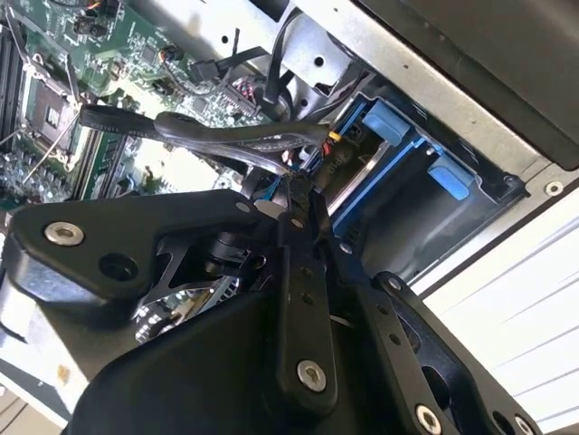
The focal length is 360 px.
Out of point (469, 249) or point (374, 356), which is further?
point (469, 249)

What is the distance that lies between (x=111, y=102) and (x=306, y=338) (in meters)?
0.335

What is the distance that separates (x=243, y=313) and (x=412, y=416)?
0.128 feet

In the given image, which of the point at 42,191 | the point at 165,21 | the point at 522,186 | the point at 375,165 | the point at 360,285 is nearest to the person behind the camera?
the point at 360,285

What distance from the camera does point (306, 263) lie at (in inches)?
3.75

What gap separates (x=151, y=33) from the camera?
0.292 m

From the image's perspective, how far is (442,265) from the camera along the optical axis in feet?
0.462

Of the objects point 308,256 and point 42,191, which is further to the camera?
point 42,191

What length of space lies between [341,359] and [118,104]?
12.68 inches

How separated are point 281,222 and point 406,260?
9.3 cm

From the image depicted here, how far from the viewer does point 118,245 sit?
0.240 ft

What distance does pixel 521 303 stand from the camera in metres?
0.314

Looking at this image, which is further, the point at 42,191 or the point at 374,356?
the point at 42,191

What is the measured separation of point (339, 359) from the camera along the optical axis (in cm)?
7.9

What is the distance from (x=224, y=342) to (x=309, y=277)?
28mm

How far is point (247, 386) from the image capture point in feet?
0.213

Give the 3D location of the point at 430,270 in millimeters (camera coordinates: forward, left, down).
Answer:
(146, -58, 22)

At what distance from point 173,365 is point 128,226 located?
3.4cm

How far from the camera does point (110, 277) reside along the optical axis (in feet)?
0.226

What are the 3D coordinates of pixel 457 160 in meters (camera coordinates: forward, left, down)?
(0.133, -0.063, -0.021)

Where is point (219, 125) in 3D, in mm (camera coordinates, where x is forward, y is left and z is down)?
(308, 59, -78)

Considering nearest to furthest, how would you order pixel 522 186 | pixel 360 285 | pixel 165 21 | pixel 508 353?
1. pixel 360 285
2. pixel 522 186
3. pixel 165 21
4. pixel 508 353

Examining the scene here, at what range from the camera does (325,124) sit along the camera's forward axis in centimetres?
14.6
